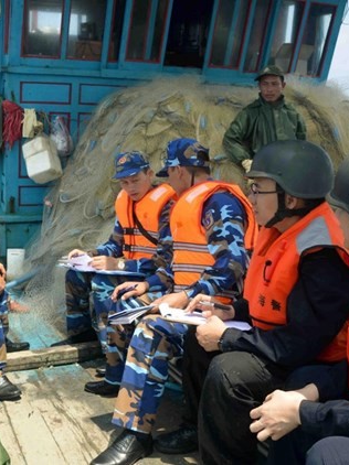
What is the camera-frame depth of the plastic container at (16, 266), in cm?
680.1
